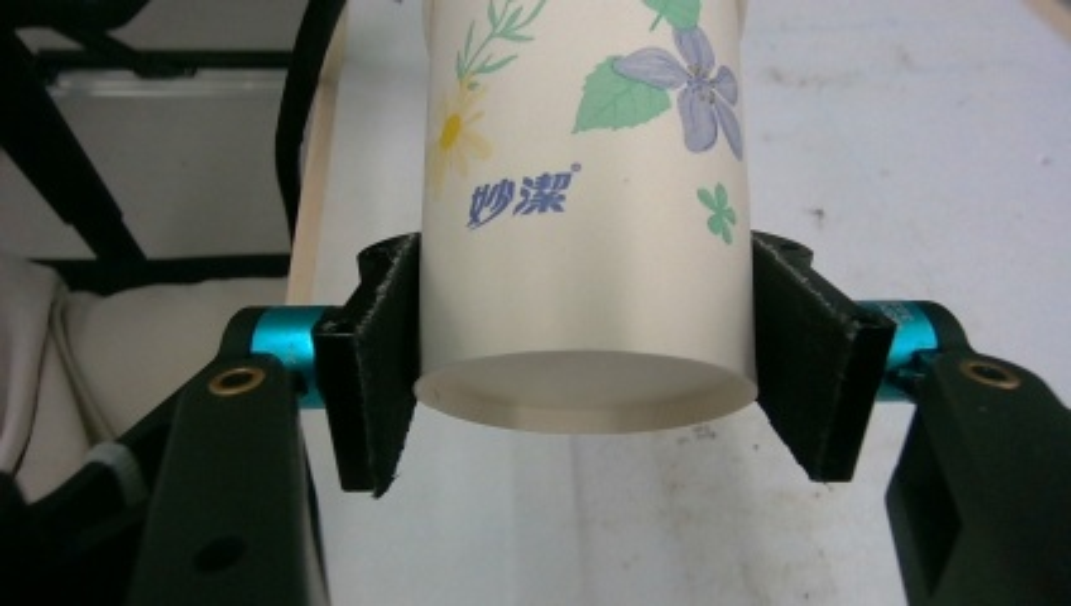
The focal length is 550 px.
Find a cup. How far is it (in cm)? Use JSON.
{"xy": [589, 339], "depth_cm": 7.2}
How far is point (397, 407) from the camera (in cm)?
8.8
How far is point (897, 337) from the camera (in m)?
0.08
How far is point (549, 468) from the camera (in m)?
0.21
